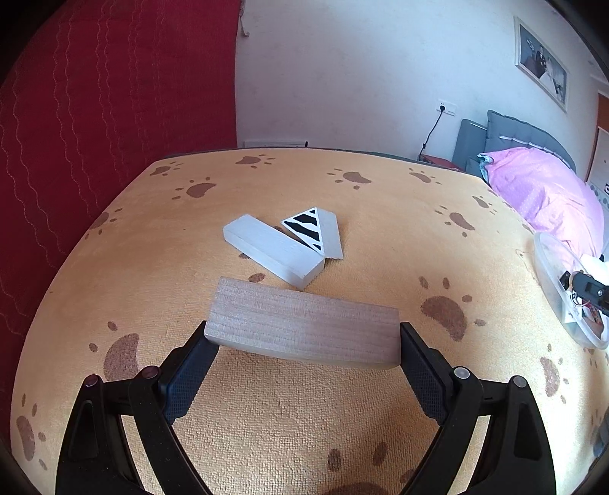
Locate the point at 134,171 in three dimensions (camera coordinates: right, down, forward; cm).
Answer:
(-32.0, -16.4, 33.1)

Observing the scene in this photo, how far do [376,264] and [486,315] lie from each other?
0.116 metres

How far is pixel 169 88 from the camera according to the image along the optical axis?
15.58 inches

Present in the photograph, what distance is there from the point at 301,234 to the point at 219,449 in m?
0.164

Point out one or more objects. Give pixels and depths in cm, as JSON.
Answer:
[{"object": "paw-print desk", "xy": [381, 213], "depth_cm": 25.8}, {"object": "white block", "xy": [272, 253], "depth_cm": 17.7}, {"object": "zebra-striped wedge", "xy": [306, 229], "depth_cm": 18.8}, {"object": "wooden block", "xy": [305, 328], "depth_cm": 9.7}]

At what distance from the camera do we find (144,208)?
246 millimetres

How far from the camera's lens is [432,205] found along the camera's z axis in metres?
0.293

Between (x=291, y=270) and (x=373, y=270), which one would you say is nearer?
(x=291, y=270)

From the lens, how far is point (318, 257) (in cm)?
17.7

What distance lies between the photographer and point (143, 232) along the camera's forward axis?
212 mm

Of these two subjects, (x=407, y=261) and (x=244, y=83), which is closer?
(x=407, y=261)

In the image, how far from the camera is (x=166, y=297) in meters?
0.155

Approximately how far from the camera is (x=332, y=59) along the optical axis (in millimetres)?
1010

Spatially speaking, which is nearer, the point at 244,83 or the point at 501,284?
the point at 501,284

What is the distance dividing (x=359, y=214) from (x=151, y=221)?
0.239m

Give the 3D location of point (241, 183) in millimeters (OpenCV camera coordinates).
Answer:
(-84, -100, 294)

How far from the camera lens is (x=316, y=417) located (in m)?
0.106

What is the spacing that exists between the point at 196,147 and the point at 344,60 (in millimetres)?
1071
